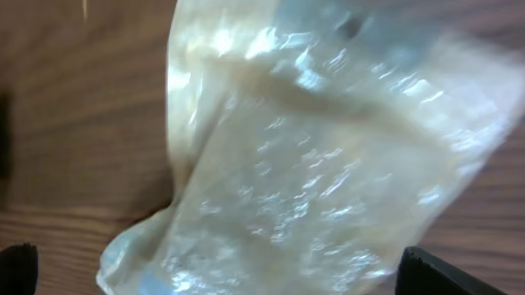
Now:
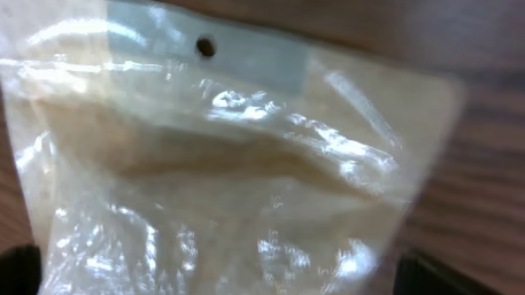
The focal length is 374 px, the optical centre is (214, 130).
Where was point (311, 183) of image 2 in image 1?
[347, 111]
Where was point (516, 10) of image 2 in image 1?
out of view
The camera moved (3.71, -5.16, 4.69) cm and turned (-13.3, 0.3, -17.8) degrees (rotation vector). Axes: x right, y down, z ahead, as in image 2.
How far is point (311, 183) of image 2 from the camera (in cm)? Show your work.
In image 1: (347, 111)
Lens distortion: small
Corrected for the turn = (347, 111) rotated by (13.3, -0.3, 17.8) degrees = (361, 66)
Parallax in y = 66 - 183 = -117 px
Pixels from centre = 66 - 130 = -64 px
Depth = (focal length * move down - pixels from centre * move ahead) / parallax = (374 * (-5.16) - (-64) * 4.69) / (-117) = (-1929.84 - (-300.16)) / (-117) = -1629.68 / (-117) = 13.9 cm
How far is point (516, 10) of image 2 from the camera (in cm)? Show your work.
In image 1: out of view, so can't triangulate
Depth by eye ~ 10.9 cm
